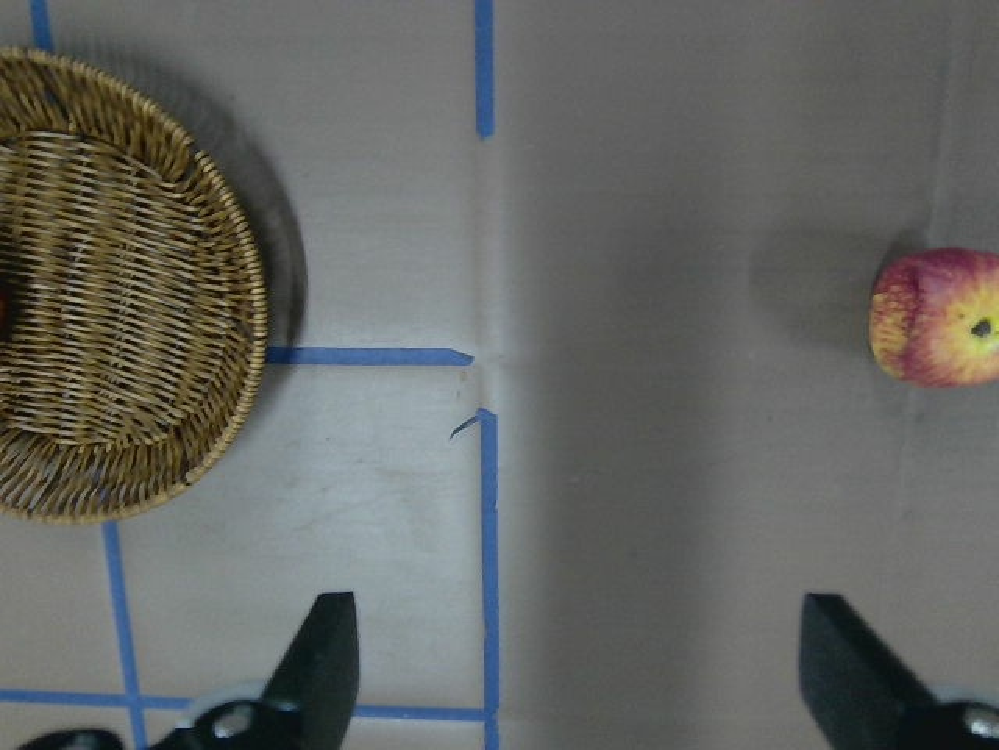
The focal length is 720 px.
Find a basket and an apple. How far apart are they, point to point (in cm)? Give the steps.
Basket: pixel (133, 342), depth ≈ 41.9 cm
Apple: pixel (934, 300), depth ≈ 34.6 cm
Gap across the image ≈ 42.3 cm
Depth gap = 41.9 - 34.6 = 7.3 cm
Distance = sqrt(gap across the image^2 + depth gap^2) = sqrt(42.3^2 + 7.3^2) = 42.9 cm
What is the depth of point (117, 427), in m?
0.428
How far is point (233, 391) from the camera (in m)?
0.404
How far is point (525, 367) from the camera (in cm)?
42.0
